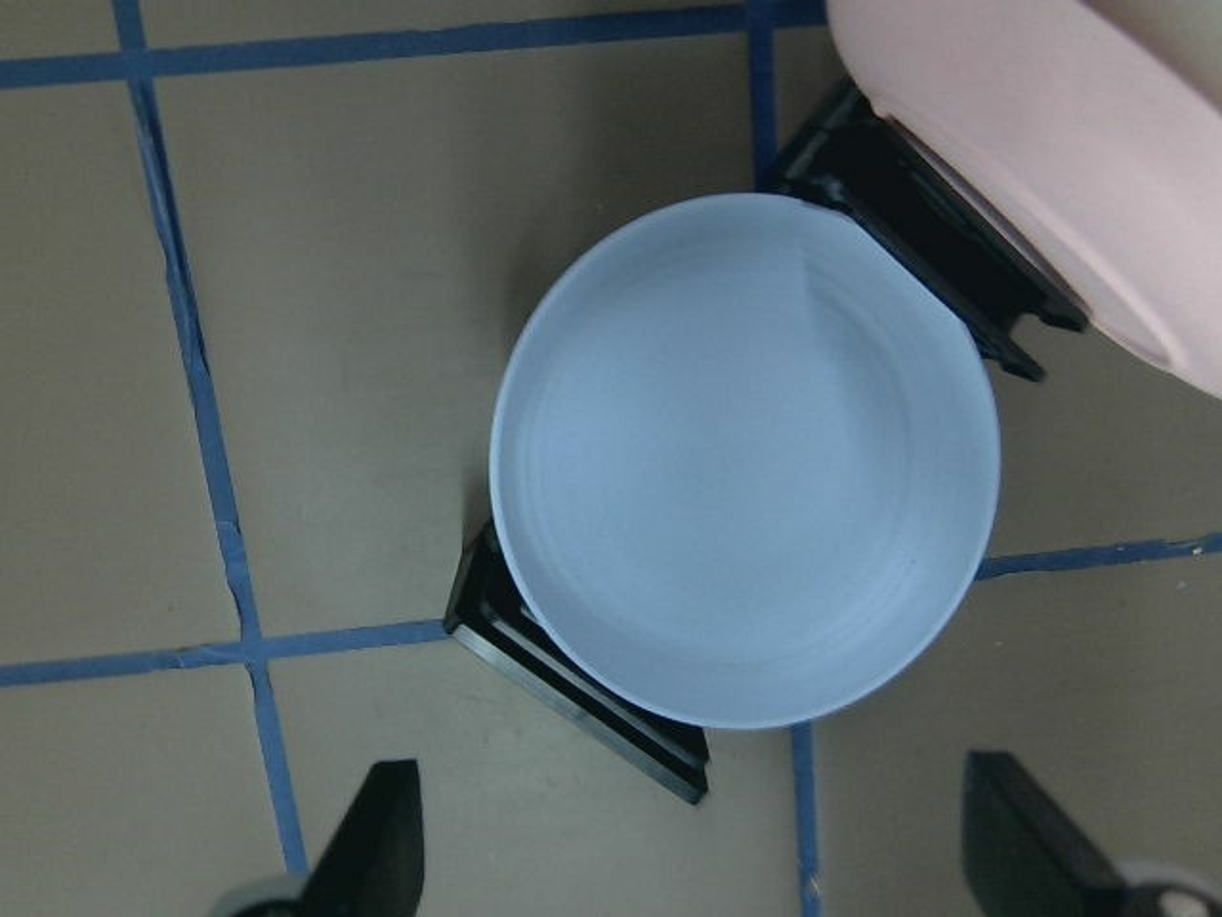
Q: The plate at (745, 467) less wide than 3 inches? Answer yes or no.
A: no
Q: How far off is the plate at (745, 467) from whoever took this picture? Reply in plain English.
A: The camera sees the plate at (745, 467) at a depth of 14.7 inches.
